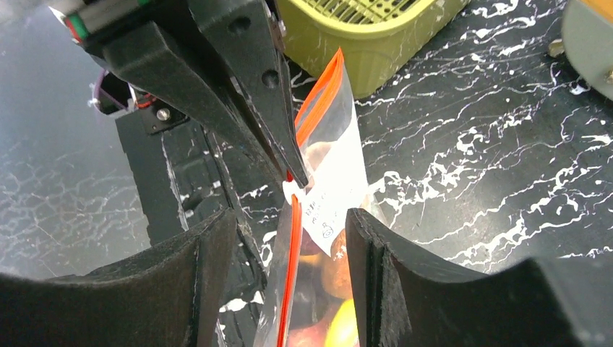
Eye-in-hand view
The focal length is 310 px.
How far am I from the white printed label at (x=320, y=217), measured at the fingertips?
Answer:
Distance is 0.051 m.
